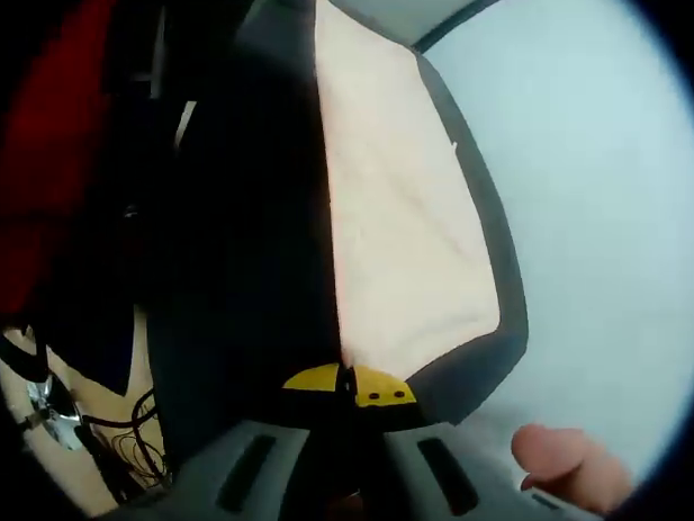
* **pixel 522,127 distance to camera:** 471 millimetres
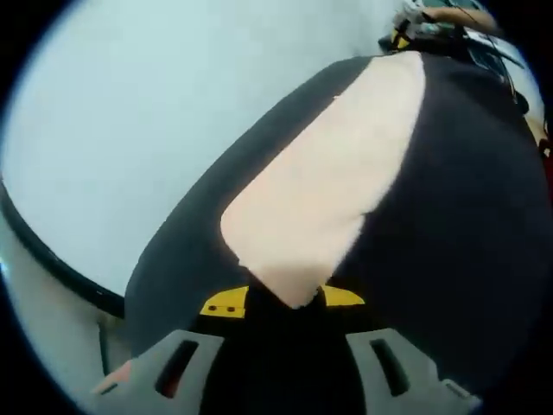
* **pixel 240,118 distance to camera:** 479 millimetres
